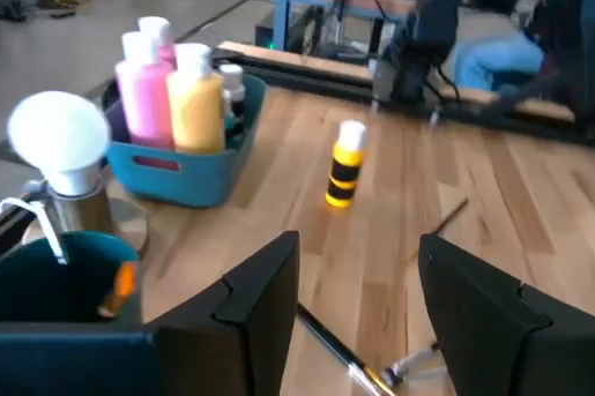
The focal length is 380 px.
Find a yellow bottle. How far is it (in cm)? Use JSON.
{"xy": [193, 82], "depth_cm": 33.5}
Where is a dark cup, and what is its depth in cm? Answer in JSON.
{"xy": [29, 290], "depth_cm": 21.5}
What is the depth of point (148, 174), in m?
0.373
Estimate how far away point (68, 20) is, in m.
3.209
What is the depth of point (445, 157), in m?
0.567
